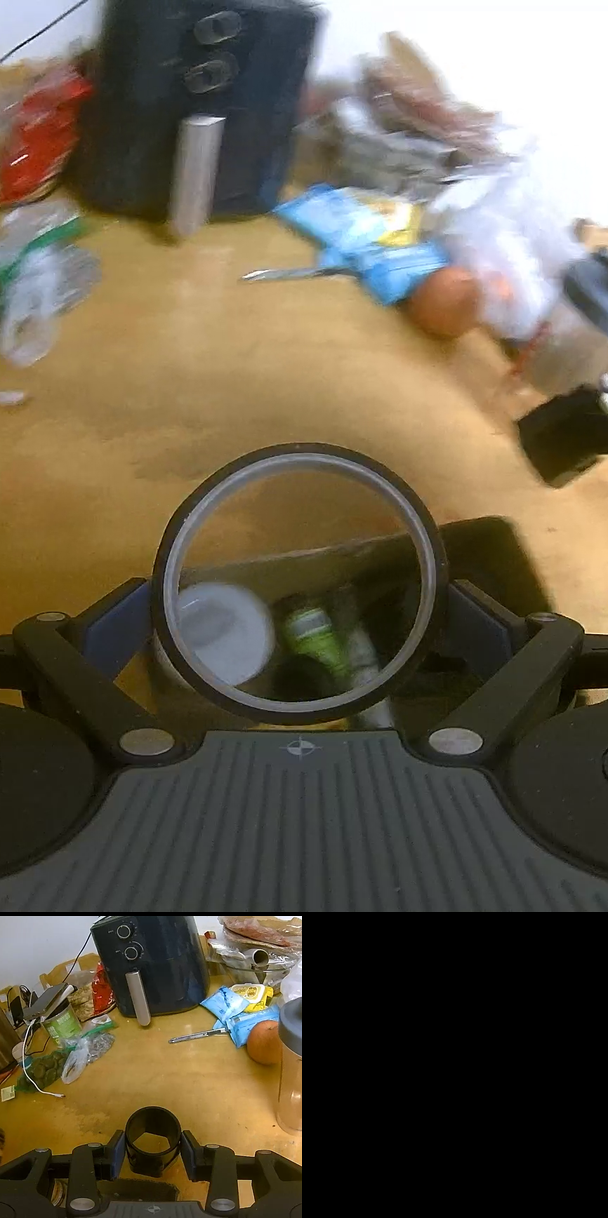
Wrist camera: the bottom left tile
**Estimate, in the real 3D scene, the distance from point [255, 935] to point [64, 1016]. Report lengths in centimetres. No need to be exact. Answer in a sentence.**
My estimate is 51 centimetres.

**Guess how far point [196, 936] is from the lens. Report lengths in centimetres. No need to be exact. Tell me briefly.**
Maybe 54 centimetres.

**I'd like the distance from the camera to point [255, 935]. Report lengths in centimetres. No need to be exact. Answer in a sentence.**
Its depth is about 41 centimetres.

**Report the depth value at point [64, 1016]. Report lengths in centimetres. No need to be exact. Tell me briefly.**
Approximately 62 centimetres.

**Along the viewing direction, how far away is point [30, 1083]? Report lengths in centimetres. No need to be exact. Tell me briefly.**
Close to 53 centimetres.

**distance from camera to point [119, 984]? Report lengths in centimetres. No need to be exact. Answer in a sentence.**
The camera is 59 centimetres from point [119, 984].

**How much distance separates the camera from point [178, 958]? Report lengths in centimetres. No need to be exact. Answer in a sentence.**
Its depth is about 52 centimetres.

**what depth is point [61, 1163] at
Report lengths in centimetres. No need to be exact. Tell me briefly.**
Approximately 9 centimetres.

